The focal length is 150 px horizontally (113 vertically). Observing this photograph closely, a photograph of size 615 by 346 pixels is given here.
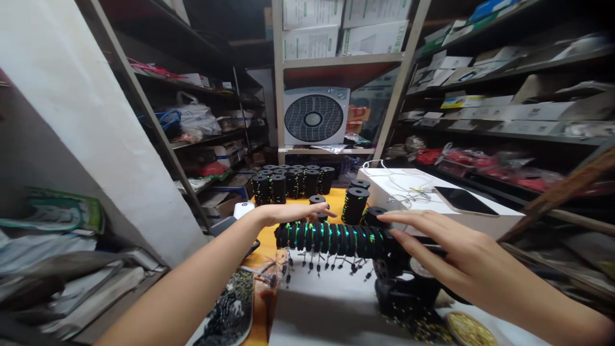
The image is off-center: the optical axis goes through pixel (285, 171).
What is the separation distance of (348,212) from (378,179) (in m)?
0.200

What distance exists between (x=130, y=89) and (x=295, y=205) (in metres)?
0.871

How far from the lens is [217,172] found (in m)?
1.241

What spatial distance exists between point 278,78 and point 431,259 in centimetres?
73.7

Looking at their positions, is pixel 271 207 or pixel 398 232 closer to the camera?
pixel 398 232

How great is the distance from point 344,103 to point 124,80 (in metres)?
0.880

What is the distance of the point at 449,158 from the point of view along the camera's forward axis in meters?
1.211

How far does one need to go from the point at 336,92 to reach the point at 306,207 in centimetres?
71.0

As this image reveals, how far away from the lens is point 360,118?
857 mm

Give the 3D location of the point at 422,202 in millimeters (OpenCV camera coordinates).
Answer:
(353, 105, 394)

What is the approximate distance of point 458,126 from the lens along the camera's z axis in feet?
3.759

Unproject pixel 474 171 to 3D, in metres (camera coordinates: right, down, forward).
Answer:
(1.343, -0.002, 1.084)

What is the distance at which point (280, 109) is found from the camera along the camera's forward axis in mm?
632

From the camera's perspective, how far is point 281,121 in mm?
665

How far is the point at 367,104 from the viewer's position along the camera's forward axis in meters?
2.695

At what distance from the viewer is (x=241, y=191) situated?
137.4 centimetres

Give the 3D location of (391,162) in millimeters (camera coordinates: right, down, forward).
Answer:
(1291, -144, 1854)

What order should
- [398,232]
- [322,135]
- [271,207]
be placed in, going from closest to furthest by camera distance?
[398,232] → [271,207] → [322,135]

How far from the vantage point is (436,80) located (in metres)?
1.241

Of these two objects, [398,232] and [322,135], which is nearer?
[398,232]

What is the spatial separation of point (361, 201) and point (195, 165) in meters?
1.180

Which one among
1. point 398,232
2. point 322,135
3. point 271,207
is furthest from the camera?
point 322,135
